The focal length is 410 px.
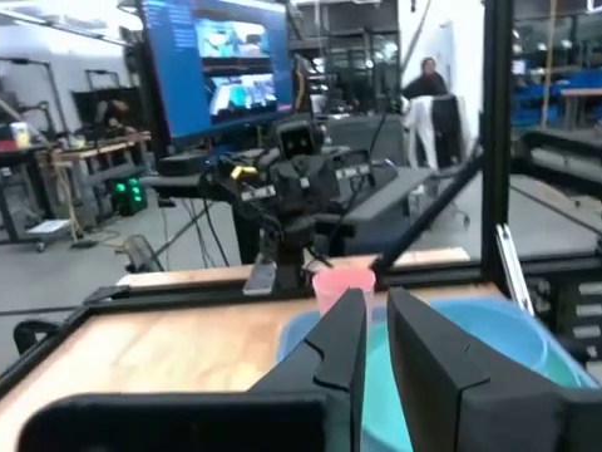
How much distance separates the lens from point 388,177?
4.481ft

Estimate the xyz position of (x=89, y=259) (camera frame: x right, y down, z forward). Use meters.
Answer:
(-1.922, 0.306, 3.854)

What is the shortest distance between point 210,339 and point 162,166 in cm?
82.8

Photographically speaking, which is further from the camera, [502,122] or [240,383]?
[502,122]

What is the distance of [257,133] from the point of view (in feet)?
5.12

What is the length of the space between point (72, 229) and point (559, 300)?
487.7 centimetres

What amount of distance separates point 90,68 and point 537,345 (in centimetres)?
610.3

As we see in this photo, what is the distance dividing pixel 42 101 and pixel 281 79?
14.589 feet

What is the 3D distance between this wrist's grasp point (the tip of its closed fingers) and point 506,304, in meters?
0.42

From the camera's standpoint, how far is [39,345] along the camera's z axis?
654 millimetres

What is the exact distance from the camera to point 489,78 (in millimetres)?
601

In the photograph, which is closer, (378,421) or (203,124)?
(378,421)

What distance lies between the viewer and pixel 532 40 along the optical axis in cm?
432.4

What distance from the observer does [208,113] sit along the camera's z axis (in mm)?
1303

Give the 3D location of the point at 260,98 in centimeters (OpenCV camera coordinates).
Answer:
(-15.0, -47.8, 154.7)

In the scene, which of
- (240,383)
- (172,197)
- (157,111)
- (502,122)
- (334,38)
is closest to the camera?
(240,383)

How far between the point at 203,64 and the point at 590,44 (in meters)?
5.04

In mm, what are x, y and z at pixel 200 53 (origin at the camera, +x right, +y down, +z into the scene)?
(-299, -515, 1243)

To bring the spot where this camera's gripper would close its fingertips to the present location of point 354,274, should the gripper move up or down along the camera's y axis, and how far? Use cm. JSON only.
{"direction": "down", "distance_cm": 4.5}

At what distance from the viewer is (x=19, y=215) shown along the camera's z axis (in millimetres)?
4667

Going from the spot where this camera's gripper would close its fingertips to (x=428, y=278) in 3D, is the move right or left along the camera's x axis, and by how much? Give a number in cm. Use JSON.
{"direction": "right", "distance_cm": 21.4}

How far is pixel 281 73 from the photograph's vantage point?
5.469 feet

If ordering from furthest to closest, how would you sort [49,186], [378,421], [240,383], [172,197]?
[49,186] > [172,197] > [240,383] > [378,421]

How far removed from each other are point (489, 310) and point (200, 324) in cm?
45.4

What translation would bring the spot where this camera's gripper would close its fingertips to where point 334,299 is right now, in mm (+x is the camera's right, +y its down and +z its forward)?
(23, 70, 391)

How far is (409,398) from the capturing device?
0.272ft

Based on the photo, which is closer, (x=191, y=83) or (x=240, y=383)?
(x=240, y=383)
